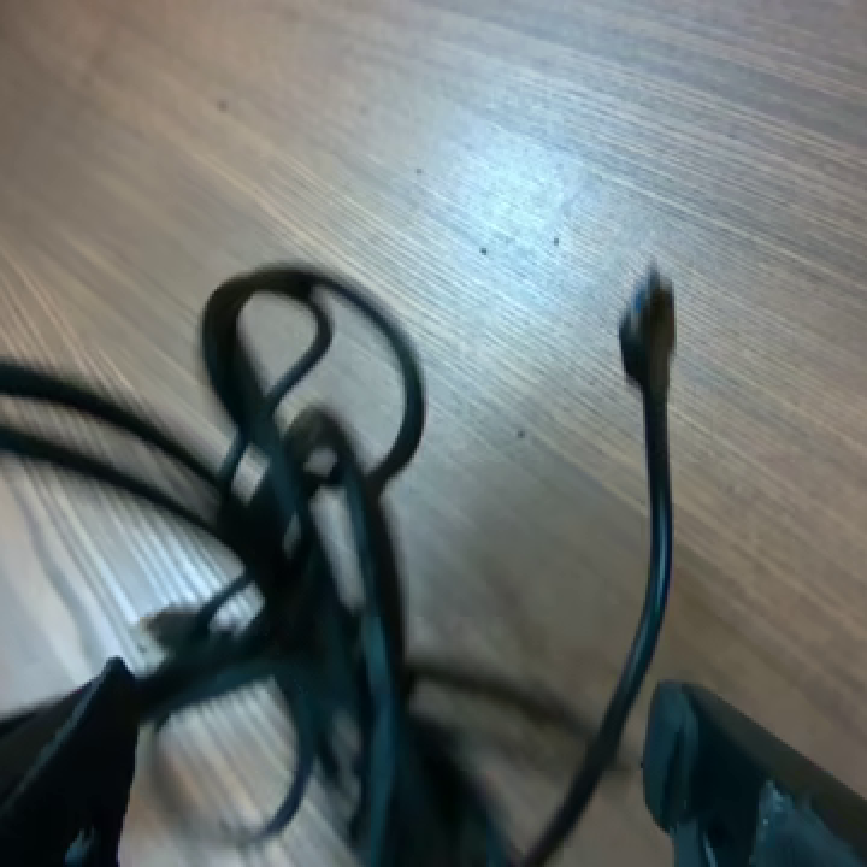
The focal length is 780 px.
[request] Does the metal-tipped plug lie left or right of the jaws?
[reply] Right
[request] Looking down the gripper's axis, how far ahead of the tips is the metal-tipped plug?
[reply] 22.3 cm
